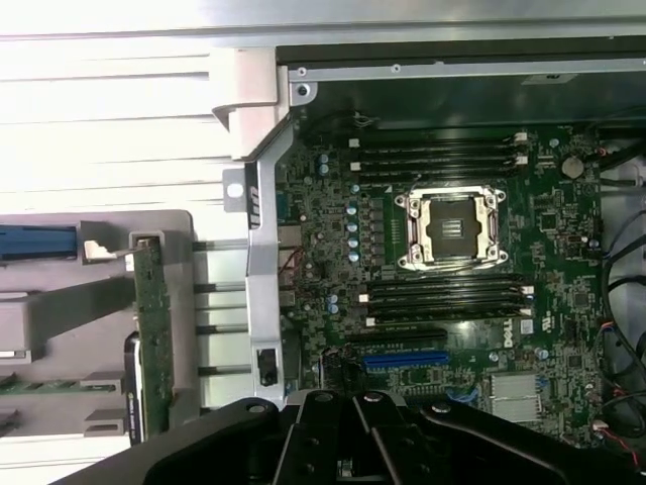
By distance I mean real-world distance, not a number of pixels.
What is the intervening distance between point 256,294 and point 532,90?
8.97 inches

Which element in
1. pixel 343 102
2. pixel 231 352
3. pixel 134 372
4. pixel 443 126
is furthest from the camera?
pixel 231 352

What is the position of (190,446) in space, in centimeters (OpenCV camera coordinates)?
(-2.8, 4.3, 8.5)

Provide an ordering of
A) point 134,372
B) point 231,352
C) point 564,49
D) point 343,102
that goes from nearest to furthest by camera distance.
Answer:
1. point 564,49
2. point 343,102
3. point 134,372
4. point 231,352

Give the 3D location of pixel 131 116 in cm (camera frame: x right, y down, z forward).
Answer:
(-17.9, -12.2, 37.0)

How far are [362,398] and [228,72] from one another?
17.4cm

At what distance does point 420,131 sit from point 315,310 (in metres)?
0.19

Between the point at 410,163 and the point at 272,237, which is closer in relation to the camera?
the point at 272,237

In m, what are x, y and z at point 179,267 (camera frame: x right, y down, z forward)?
(-0.134, 0.019, 0.371)

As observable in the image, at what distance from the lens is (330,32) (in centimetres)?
37.0

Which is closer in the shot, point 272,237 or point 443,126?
point 272,237

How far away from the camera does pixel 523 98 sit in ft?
0.93

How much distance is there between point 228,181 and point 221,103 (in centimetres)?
4.1

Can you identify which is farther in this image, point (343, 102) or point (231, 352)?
point (231, 352)

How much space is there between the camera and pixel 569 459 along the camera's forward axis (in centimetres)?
8.0

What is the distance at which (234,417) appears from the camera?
9.6 cm

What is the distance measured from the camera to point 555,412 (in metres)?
0.37

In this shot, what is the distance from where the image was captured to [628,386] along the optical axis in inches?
14.46

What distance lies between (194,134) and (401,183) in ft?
0.65

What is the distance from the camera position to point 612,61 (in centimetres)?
21.3

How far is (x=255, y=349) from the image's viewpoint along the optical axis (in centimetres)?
21.1

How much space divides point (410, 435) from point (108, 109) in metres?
0.40

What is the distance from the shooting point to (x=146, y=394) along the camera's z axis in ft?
0.98
